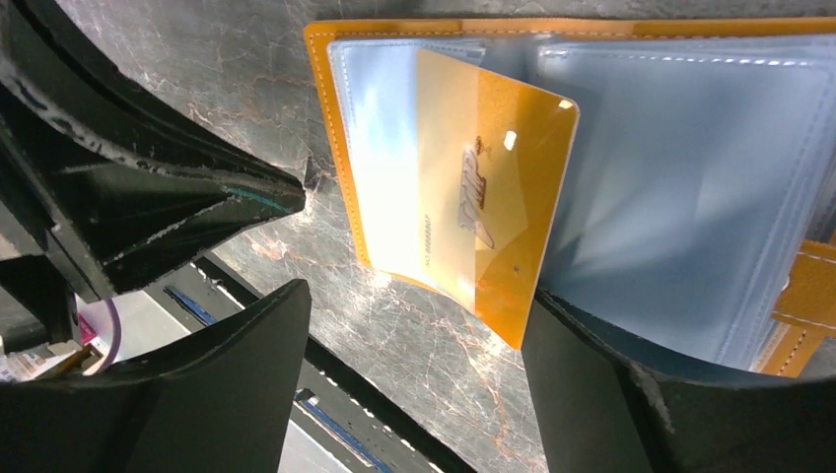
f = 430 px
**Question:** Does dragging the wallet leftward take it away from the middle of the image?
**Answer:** no

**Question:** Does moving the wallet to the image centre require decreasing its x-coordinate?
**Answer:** yes

